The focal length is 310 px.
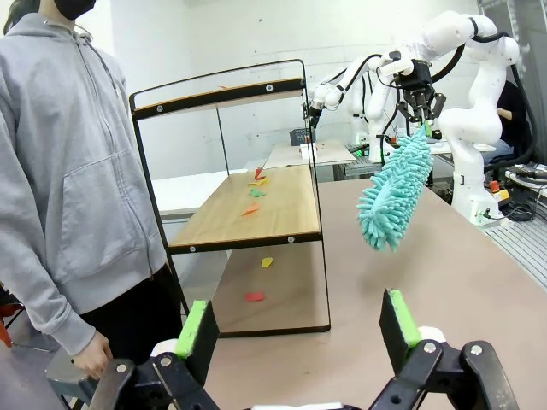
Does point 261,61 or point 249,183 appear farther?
point 261,61

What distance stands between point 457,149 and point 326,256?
2.142ft

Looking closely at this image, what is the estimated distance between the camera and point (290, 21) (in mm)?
3193

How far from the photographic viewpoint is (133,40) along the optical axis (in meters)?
1.967

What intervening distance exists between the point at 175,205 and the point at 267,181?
63.6 centimetres

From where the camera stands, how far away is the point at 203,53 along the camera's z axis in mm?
3313

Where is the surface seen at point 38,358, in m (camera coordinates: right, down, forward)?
(-1.485, 0.937, 1.385)

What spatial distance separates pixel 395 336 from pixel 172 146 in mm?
2745

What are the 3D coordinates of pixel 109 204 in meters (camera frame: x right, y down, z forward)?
(-0.295, -0.010, 0.504)

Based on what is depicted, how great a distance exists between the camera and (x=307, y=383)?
0.334 meters

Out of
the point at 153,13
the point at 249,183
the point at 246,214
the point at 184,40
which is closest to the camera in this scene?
the point at 246,214

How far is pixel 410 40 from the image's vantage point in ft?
2.054

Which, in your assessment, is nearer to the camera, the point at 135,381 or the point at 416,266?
the point at 135,381

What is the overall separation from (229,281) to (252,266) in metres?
0.066

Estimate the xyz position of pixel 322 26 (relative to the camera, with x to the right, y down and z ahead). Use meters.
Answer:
(0.571, -2.172, 3.198)

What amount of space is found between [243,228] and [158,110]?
0.183 meters

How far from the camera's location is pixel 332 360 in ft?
1.199

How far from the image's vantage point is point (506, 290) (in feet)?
1.344

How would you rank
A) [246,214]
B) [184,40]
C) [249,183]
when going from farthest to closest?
[184,40], [249,183], [246,214]

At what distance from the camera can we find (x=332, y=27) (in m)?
3.200

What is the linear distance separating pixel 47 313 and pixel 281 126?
344.2 centimetres

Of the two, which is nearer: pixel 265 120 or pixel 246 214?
pixel 246 214

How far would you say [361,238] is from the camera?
68.2 cm
